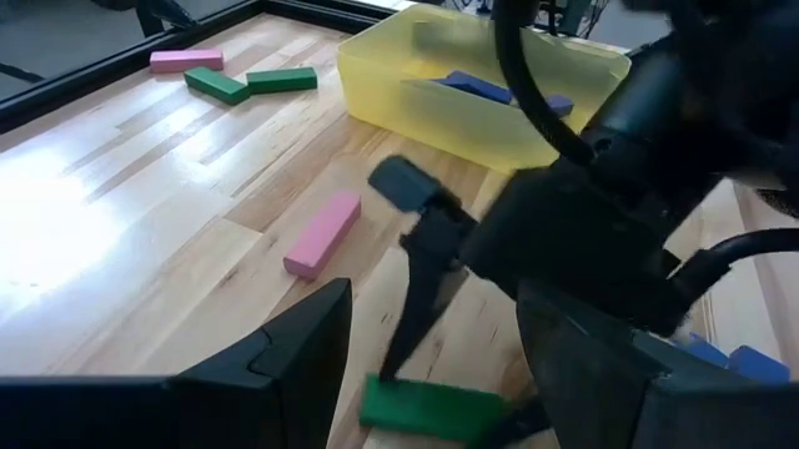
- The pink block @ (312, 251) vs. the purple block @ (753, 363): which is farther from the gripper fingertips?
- the purple block
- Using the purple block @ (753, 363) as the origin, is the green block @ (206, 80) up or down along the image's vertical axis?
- up
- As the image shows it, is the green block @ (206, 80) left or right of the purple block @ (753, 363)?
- left
